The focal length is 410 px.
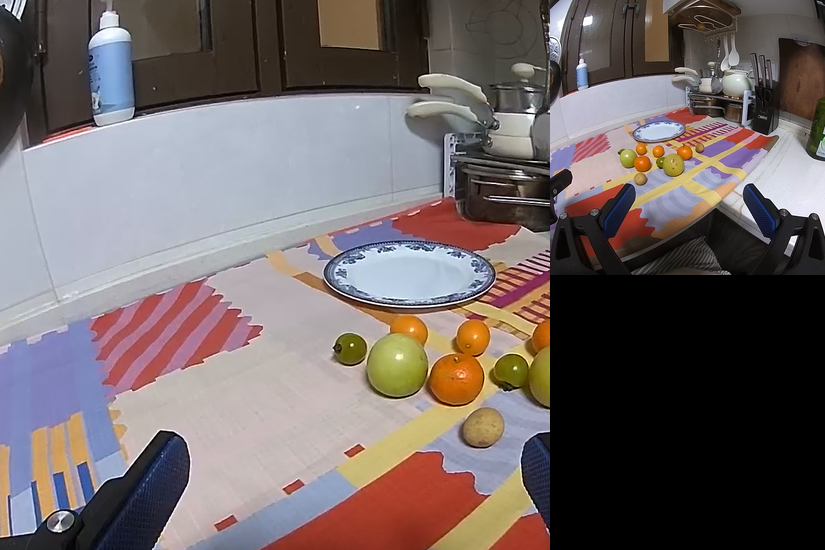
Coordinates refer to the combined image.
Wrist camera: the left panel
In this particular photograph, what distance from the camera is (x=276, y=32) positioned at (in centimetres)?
61.2

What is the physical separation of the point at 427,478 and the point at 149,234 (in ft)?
1.521

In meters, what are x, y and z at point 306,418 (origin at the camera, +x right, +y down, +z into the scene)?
(0.022, 0.108, 0.299)

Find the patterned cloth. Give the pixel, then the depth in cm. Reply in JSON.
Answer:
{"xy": [292, 535], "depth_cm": 20.3}

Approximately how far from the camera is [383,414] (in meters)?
0.288

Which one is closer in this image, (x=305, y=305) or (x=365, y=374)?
(x=365, y=374)

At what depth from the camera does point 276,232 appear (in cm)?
63.2

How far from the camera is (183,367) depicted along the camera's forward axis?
394 millimetres

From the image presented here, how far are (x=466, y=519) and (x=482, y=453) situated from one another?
0.057m

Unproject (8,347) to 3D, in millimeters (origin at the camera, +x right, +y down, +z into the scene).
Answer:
(-361, 82, 460)

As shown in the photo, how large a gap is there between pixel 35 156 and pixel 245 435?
0.426 m

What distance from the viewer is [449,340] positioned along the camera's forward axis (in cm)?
36.5

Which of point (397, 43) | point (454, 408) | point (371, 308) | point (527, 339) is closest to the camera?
point (454, 408)

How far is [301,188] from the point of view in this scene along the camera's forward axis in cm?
64.7

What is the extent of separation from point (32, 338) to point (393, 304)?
460 millimetres

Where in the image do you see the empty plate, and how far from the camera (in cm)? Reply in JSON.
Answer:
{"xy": [408, 273], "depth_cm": 52.2}

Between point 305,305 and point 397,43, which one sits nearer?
point 305,305

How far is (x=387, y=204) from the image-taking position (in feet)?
2.393

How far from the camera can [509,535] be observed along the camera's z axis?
6.52 inches
